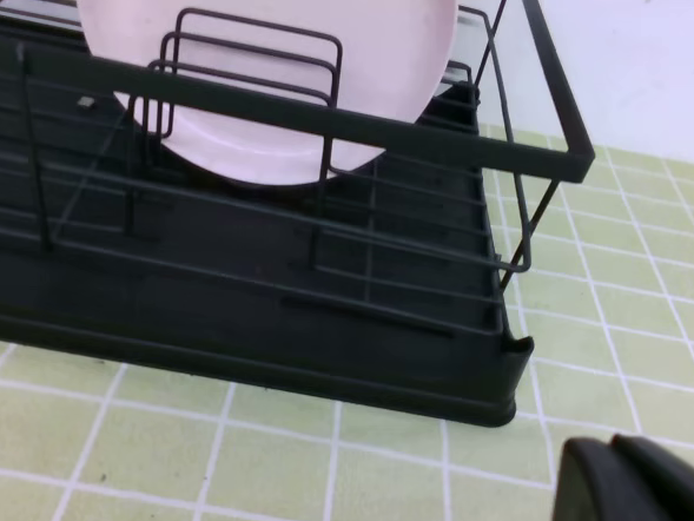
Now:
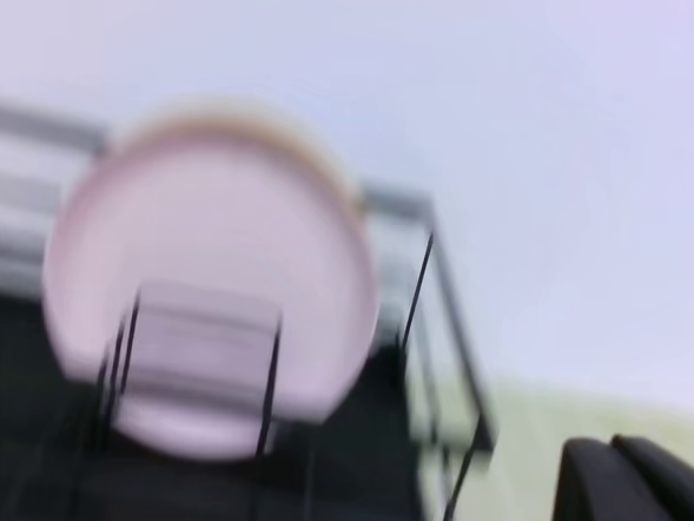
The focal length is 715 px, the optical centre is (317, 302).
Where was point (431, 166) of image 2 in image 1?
out of view
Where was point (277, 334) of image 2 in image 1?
[336, 69]
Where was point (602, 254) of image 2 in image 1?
out of view
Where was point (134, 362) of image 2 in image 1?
hidden
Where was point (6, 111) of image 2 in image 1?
out of view
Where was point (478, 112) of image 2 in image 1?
out of view
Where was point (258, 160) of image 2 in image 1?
out of view
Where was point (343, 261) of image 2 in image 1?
out of view
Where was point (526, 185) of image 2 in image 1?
out of view
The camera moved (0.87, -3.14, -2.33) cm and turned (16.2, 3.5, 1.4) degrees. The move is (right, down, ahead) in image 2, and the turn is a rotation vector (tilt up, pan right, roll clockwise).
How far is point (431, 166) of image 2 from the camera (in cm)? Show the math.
Match in image 1: out of view, so can't triangulate
Estimated depth ≈ 53.8 cm
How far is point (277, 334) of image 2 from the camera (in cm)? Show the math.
Match in image 1: (336, 69)
Lens distortion: small
With the camera's turn undone = (336, 69) rotated by (-16.2, -3.5, -1.4) degrees = (289, 279)
Parallax in y = 279 - 334 = -55 px
Pixels from centre = 279 - 302 = -23 px
Depth = (focal length × move down - pixels from centre × move ahead) / parallax = (715 × (-3.14) - (-23) × (-2.33)) / (-55) = (-2245.1 - 53.59) / (-55) = -2298.69 / (-55) = 41.8 cm
